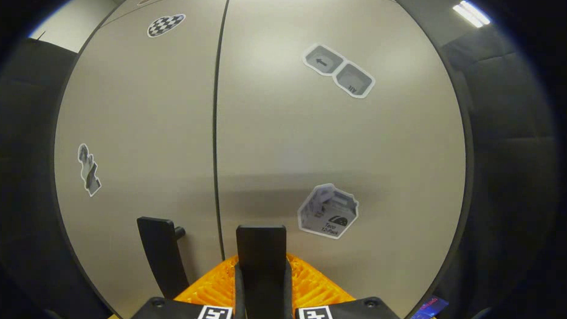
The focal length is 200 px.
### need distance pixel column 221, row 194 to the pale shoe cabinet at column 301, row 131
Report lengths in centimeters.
8.5 cm.

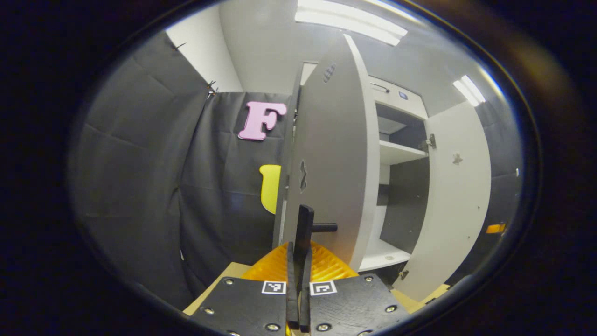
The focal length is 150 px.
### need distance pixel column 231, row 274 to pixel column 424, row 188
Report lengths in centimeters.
31.6 cm.

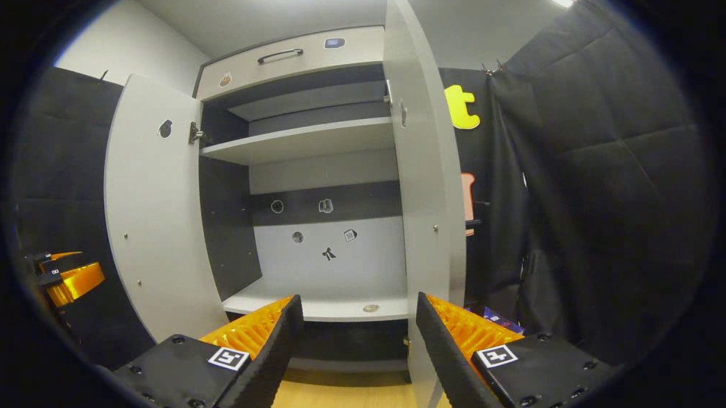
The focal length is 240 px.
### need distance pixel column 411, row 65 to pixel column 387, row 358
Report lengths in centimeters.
74.1 cm.

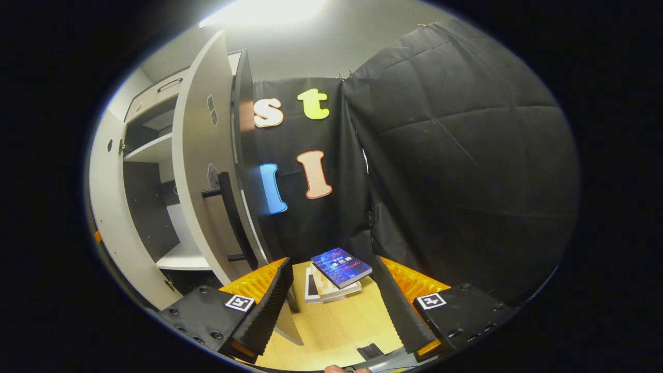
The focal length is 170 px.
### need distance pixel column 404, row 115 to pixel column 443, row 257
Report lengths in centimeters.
74.0 cm.

